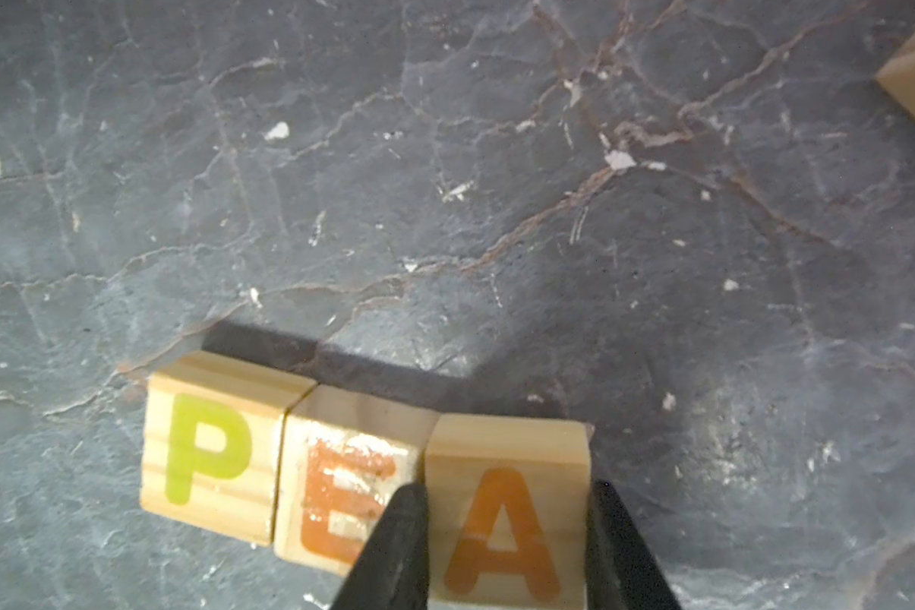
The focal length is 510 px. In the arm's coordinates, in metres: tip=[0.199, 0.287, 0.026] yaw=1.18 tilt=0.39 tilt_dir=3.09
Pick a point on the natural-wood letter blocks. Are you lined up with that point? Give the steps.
Natural-wood letter blocks: at (337, 504)
Going straight down, the gripper lands at: (513, 524)
Gap right in the image ≈ -0.035 m
Gap up in the image ≈ -0.001 m
Image right, in the arm's axes = (cos(yaw), sin(yaw)) = (cos(1.18), sin(1.18)) = (0.381, 0.925)
Image up, in the arm's axes = (-sin(yaw), cos(yaw)) = (-0.925, 0.381)
Move = gap right × image right + gap up × image up = -0.035 × (0.381, 0.925) + (-0.001) × (-0.925, 0.381) = (-0.012, -0.033) m
Goal = tip + move = (0.199, 0.287) + (-0.012, -0.033) = (0.187, 0.254) m
Length of the move = √((-0.012)² + (-0.033)²) = 0.035 m
Lined up (within 0.02 m)? 0.035 ≥ 0.02, so no
